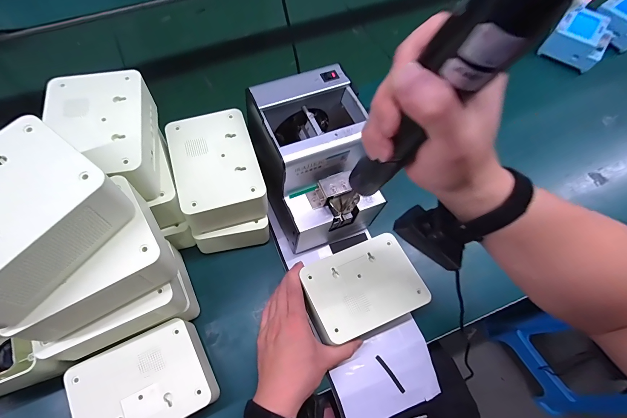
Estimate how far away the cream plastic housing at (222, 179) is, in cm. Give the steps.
Opposite edges: (204, 114), (229, 226)
Physical span ≈ 14.7 cm
Apparent span = √((229 − 204)² + (226 − 114)²) = 115 px
Focal length ≈ 300 px
Distance from the camera = focal length × physical span ÷ apparent span = 300 × 14.7 ÷ 115 = 38.3 cm
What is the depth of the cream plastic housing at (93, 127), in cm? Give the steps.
Opposite edges: (139, 72), (140, 194)
Physical span ≈ 13.6 cm
Apparent span = √((140 − 139)² + (194 − 72)²) = 122 px
Distance from the camera = focal length × physical span ÷ apparent span = 300 × 13.6 ÷ 122 = 33.4 cm
